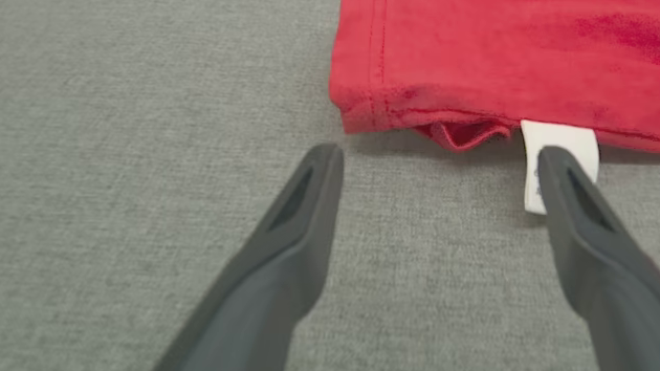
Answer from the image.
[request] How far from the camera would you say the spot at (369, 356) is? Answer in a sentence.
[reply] The range from the camera to the spot at (369, 356) is 13.9 cm.
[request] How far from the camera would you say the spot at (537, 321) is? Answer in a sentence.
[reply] The range from the camera to the spot at (537, 321) is 13.7 cm.
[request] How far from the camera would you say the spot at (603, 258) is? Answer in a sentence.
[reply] The range from the camera to the spot at (603, 258) is 7.0 cm.
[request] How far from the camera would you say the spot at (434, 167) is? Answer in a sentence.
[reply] The range from the camera to the spot at (434, 167) is 17.7 cm.
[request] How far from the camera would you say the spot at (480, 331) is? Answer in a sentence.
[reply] The range from the camera to the spot at (480, 331) is 13.8 cm.
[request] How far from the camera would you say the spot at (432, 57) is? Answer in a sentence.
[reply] The range from the camera to the spot at (432, 57) is 17.0 cm.
